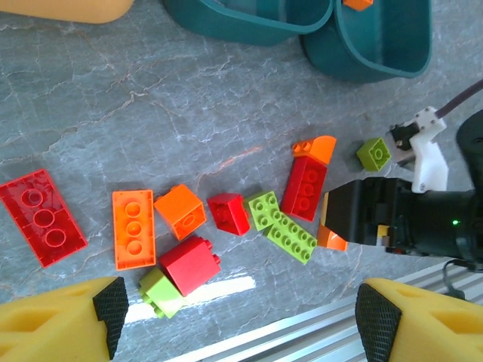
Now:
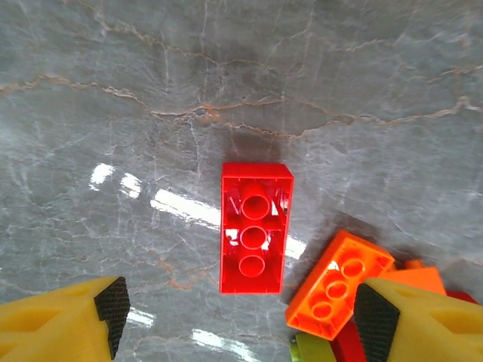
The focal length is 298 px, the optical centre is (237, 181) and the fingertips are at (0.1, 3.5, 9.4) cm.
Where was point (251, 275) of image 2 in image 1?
[59, 244]
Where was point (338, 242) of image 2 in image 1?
[114, 200]
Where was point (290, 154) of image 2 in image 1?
[49, 163]
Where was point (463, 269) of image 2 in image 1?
[209, 180]
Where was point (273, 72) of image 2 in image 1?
[5, 122]
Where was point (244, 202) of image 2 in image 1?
[21, 198]
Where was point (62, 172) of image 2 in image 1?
out of view
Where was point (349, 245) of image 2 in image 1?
[121, 197]
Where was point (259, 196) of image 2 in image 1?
[31, 190]
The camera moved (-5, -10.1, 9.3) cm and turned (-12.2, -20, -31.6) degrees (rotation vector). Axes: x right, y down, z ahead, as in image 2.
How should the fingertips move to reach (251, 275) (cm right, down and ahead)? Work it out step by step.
In image 1: (59, 244)
Lens distortion: small
With the camera's turn undone = (59, 244) rotated by (12.2, 20, 31.6) degrees = (186, 115)
Shift in y = 115 - 275 = -160 px
Pixels from centre = 115 - 181 = -66 px
Depth = (focal length * move down - pixels from centre * move ahead) / shift = (298 * (-10.1) - (-66) * 9.3) / (-160) = (-3009.8 - (-613.8)) / (-160) = -2396 / (-160) = 15.0 cm
Right of the camera = (x - centre x) * depth / focal length = (251 - 237) * 15.0 / 298 = 0.7 cm
Down from the camera = (y - centre y) * depth / focal length = (275 - 181) * 15.0 / 298 = 4.7 cm
From the fingertips = (right, down, depth) - fingertips = (0.7, 4.7, 15.0) - (0.1, 3.5, 9.4) = (0.6, 1.2, 5.6) cm
Between the fingers? no
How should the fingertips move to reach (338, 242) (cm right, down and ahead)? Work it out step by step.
In image 1: (114, 200)
Lens distortion: small
With the camera's turn undone = (114, 200) rotated by (12.2, 20, 31.6) degrees = (243, 103)
Shift in y = 103 - 242 = -139 px
Pixels from centre = 103 - 181 = -78 px
Depth = (focal length * move down - pixels from centre * move ahead) / shift = (298 * (-10.1) - (-78) * 9.3) / (-139) = (-3009.8 - (-725.4)) / (-139) = -2284.4 / (-139) = 16.4 cm
Right of the camera = (x - centre x) * depth / focal length = (338 - 237) * 16.4 / 298 = 5.6 cm
Down from the camera = (y - centre y) * depth / focal length = (242 - 181) * 16.4 / 298 = 3.4 cm
From the fingertips = (right, down, depth) - fingertips = (5.6, 3.4, 16.4) - (0.1, 3.5, 9.4) = (5.5, -0.1, 7.0) cm
Between the fingers? no
